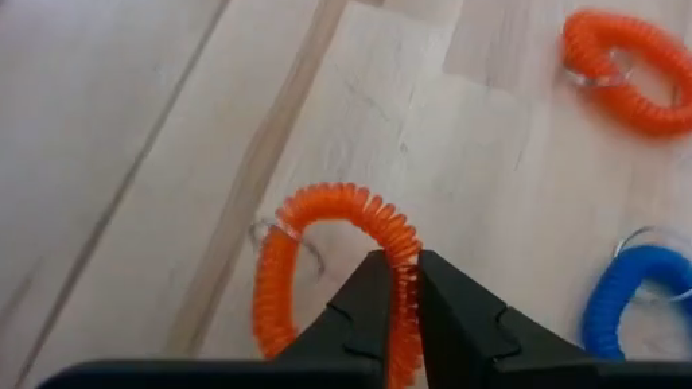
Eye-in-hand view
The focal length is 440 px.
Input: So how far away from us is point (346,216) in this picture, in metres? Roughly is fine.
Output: approx. 0.10 metres
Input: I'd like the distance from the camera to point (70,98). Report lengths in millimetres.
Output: approx. 151 millimetres
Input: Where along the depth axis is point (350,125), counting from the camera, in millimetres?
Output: approx. 151 millimetres
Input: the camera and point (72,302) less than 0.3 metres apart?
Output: yes
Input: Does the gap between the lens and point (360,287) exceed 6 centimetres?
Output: yes
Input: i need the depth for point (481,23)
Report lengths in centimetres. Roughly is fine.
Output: approx. 17 centimetres
